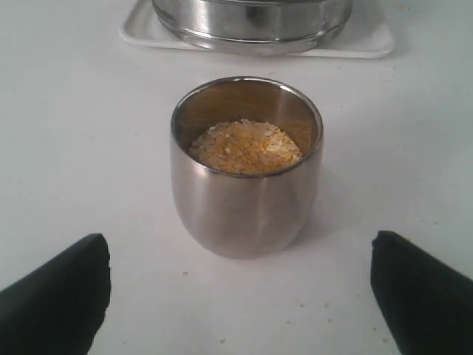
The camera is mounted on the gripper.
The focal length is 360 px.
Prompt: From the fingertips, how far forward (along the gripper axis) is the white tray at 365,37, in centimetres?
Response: The white tray at 365,37 is 28.1 centimetres ahead.

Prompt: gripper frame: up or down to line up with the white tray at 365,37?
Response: Shift up.

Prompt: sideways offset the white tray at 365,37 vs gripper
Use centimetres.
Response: Around 12.6 centimetres right.

